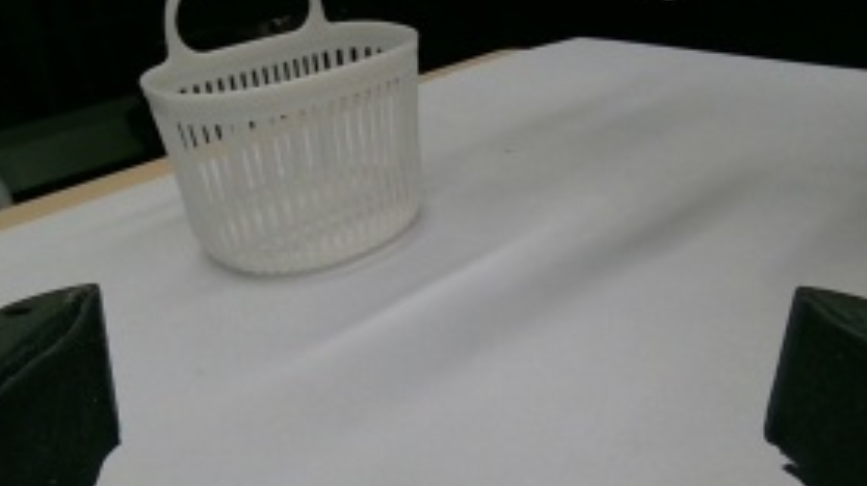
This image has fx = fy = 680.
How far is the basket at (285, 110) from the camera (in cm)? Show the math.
Real span ≈ 12.2 cm
Edges: (154, 110), (416, 103)
Span in the image = √((416 - 154)² + (110 - 103)²) = 262 px
Depth = focal length · real span / span in the image = 680 · 12.2 / 262 = 31.7 cm
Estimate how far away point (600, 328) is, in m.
0.281
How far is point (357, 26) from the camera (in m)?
0.377
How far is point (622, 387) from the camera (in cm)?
24.9
